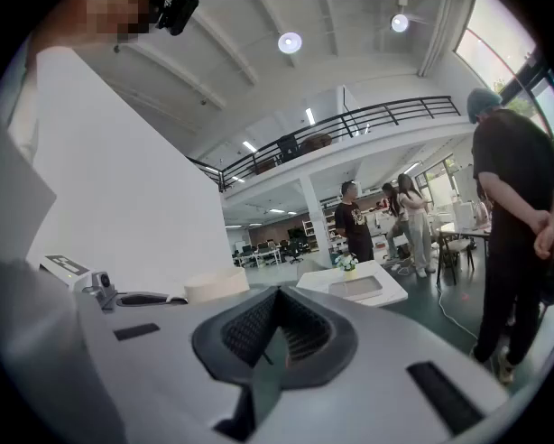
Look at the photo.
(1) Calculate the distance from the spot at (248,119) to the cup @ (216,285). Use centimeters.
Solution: approx. 523.8 cm
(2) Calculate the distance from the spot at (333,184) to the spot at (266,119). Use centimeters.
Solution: approx. 389.0 cm
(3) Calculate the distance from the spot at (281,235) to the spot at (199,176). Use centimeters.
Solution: approx. 585.2 cm
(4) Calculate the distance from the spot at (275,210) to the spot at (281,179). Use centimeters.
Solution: approx. 285.9 cm
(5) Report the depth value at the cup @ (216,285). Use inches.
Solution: approx. 5.6 in
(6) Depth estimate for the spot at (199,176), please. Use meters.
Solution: approx. 1.514 m
